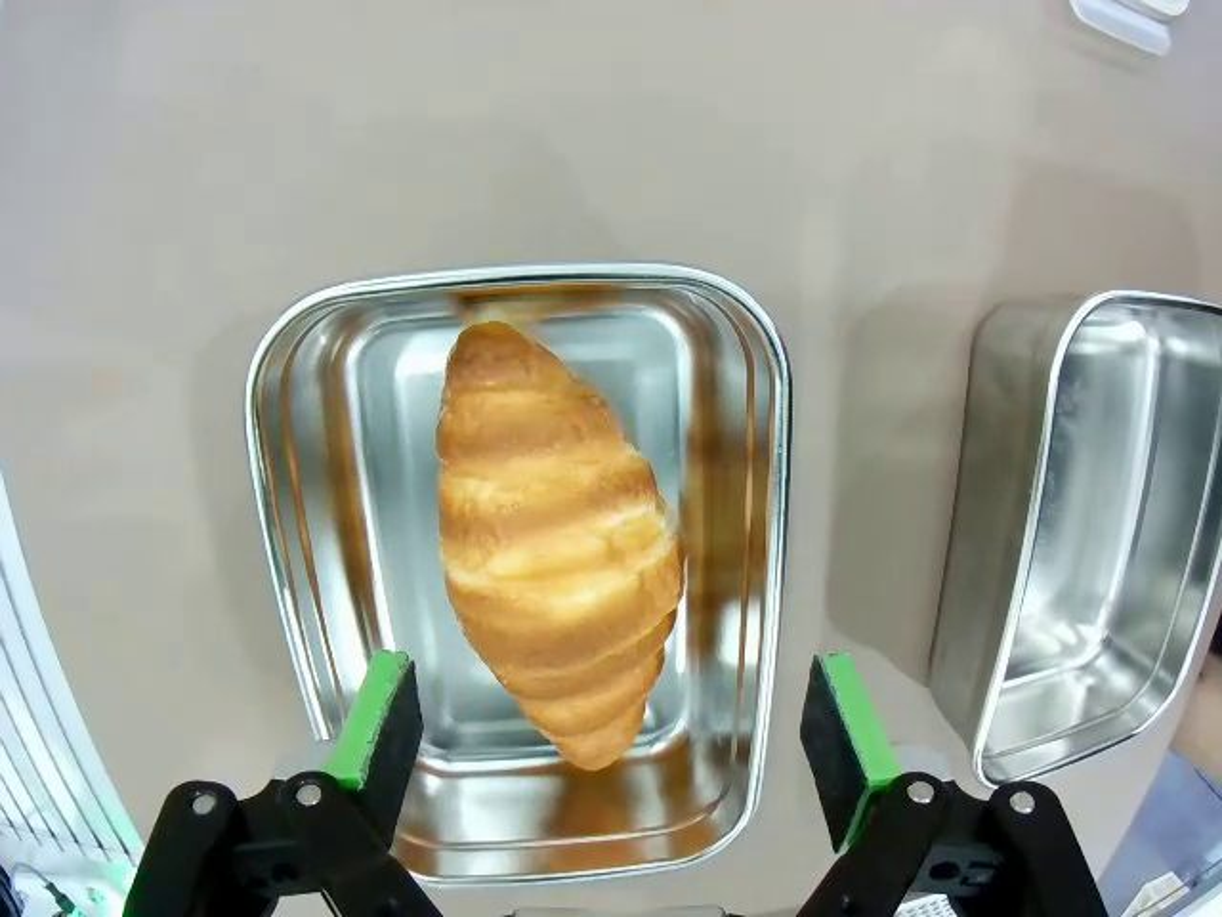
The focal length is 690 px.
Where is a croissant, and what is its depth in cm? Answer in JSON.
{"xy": [558, 541], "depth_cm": 17.5}
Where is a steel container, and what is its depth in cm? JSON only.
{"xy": [275, 549], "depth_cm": 15.5}
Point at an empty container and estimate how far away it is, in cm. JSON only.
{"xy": [1070, 575], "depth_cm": 26.0}
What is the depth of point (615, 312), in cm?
19.8
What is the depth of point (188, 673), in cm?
22.4
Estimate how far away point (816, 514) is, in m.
0.232
